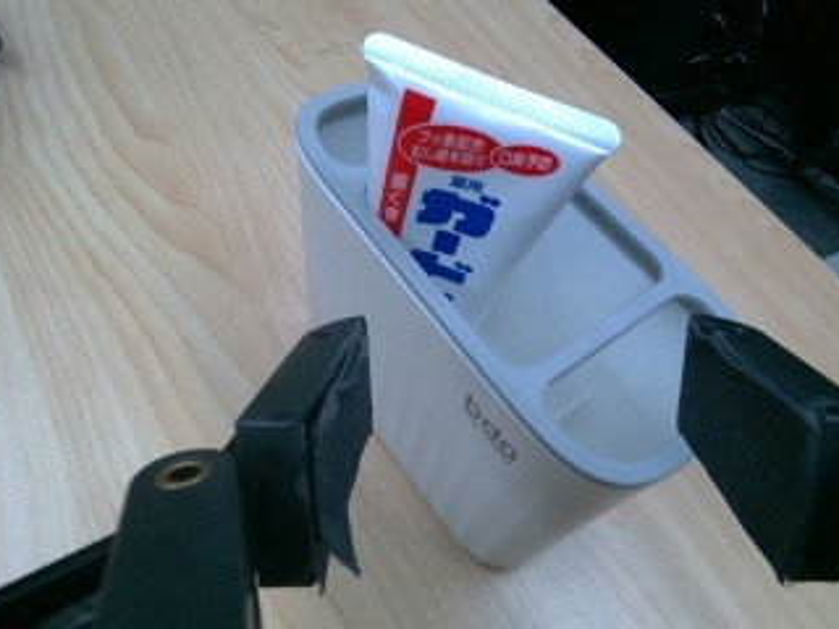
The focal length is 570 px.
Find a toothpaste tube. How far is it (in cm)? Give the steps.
Pixel: (486, 153)
Opposite edges: (371, 83), (544, 224)
Size in the image = √((544 − 371)² + (224 − 83)²) = 223 px
Physical size ≈ 5.2 cm
Distance from the camera = focal length × physical size ÷ size in the image = 570 × 5.2 ÷ 223 = 13.3 cm
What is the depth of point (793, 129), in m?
1.707
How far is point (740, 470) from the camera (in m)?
0.081
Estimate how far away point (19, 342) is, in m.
0.228
